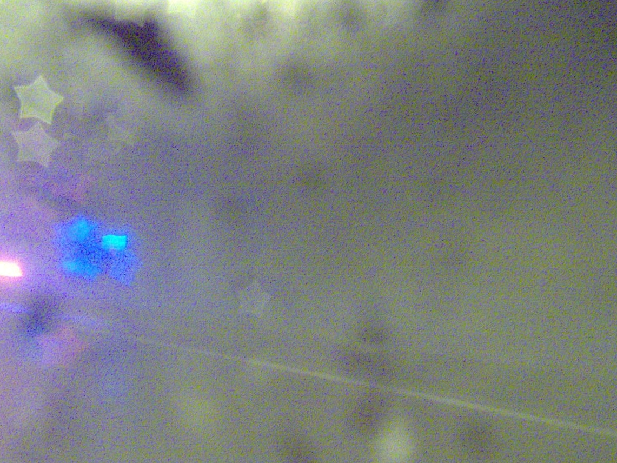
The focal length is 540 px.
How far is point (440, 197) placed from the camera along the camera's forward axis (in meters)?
6.96

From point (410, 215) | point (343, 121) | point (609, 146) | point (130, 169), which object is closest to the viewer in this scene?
point (609, 146)

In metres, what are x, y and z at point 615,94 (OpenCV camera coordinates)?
(3.14, -1.37, 5.72)

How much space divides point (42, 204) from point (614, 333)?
12.9 m

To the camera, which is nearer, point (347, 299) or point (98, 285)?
point (347, 299)

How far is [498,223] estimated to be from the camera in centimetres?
649

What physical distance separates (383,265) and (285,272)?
1761mm

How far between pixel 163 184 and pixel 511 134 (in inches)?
265

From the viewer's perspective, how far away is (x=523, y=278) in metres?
6.25

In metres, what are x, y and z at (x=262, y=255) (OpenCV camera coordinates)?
(-0.75, 0.38, 8.74)

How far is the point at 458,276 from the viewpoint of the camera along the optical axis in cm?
674

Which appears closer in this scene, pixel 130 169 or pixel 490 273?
pixel 490 273

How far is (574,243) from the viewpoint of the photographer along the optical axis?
595cm

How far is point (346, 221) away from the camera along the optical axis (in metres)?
7.84

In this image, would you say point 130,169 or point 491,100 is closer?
point 491,100

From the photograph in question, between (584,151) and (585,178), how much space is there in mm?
286

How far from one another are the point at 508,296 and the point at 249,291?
13.5ft

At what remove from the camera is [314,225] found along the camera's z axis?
26.9ft

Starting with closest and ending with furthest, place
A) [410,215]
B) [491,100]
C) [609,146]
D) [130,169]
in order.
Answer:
[609,146] < [491,100] < [410,215] < [130,169]

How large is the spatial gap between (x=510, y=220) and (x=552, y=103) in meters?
1.34

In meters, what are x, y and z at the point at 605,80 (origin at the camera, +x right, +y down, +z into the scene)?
(3.08, -1.53, 5.78)

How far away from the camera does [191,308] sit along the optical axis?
31.7 ft

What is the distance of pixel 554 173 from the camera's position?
6.14 meters
